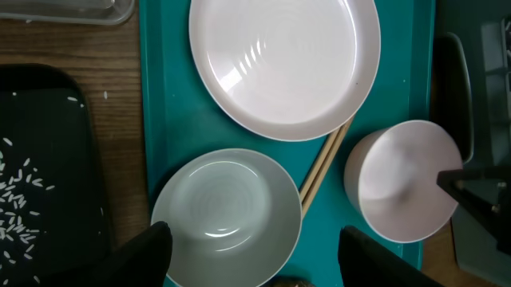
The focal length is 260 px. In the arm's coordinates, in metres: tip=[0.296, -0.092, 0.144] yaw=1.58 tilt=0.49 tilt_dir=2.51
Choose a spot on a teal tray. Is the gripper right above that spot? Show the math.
Teal tray: pixel (190, 130)
Going straight down, the gripper lands at: (206, 170)
Gap right in the picture ≈ -0.013 m
Gap up in the picture ≈ 0.036 m
Picture right, in the arm's axes = (cos(yaw), sin(yaw)) = (cos(1.58), sin(1.58)) = (-0.009, 1.000)
Picture up, in the arm's axes = (-sin(yaw), cos(yaw)) = (-1.000, -0.009)
Move = gap right * picture right + gap up * picture up = -0.013 * (-0.009, 1.000) + 0.036 * (-1.000, -0.009) = (-0.036, -0.013) m
New position = tip + move = (0.296, -0.092) + (-0.036, -0.013) = (0.260, -0.105) m
Length of the move = sqrt((-0.036)^2 + (-0.013)^2) = 0.038 m
Lined up (within 0.02 m)? 0.038 >= 0.02, so no
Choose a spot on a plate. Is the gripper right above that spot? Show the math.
Plate: pixel (286, 52)
Going straight down, the gripper lands at: (206, 170)
Gap right in the picture ≈ 0.076 m
Gap up in the picture ≈ 0.110 m
Picture right, in the arm's axes = (cos(yaw), sin(yaw)) = (cos(1.58), sin(1.58)) = (-0.009, 1.000)
Picture up, in the arm's axes = (-sin(yaw), cos(yaw)) = (-1.000, -0.009)
Move = gap right * picture right + gap up * picture up = 0.076 * (-0.009, 1.000) + 0.110 * (-1.000, -0.009) = (-0.111, 0.075) m
New position = tip + move = (0.296, -0.092) + (-0.111, 0.075) = (0.185, -0.017) m
Length of the move = sqrt((-0.111)^2 + 0.075^2) = 0.134 m
Lined up (within 0.02 m)? 0.134 >= 0.02, so no
